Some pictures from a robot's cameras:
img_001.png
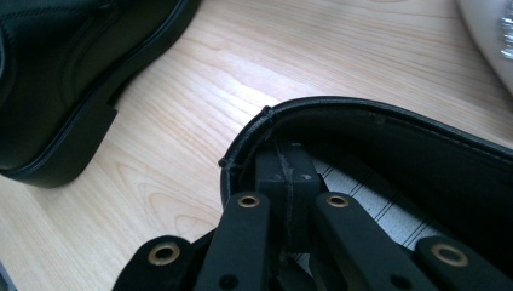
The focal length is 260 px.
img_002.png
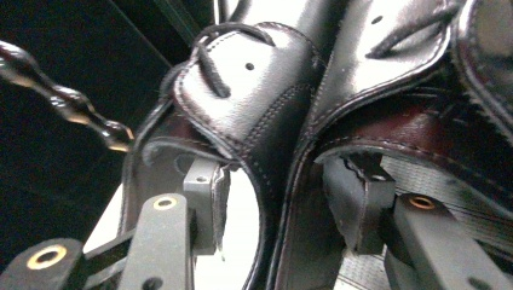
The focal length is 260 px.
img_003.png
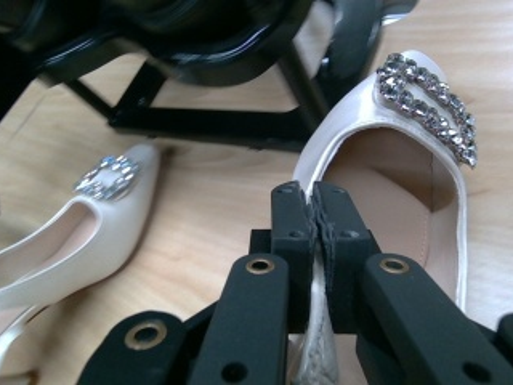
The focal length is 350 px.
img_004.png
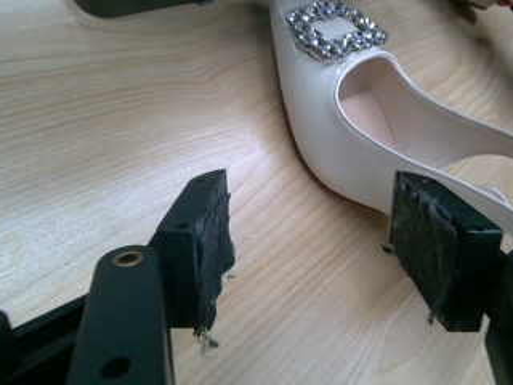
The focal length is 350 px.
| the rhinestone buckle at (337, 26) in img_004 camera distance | 18.9 cm. |
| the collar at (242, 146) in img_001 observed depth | 10.4 cm. |
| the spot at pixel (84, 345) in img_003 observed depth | 26.9 cm. |
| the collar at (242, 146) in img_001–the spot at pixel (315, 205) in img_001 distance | 4.2 cm. |
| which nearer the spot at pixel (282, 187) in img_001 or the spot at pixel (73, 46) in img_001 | The spot at pixel (282, 187) in img_001. |
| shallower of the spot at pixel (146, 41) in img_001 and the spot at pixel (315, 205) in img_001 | The spot at pixel (315, 205) in img_001. |
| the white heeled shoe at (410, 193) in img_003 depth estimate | 17.3 cm. |
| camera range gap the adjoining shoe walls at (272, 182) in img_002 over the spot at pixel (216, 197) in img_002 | 2.6 cm. |
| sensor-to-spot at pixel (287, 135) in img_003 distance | 25.6 cm. |
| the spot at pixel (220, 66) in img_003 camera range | 17.8 cm. |
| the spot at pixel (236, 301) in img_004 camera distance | 15.7 cm. |
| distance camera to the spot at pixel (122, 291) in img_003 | 27.6 cm. |
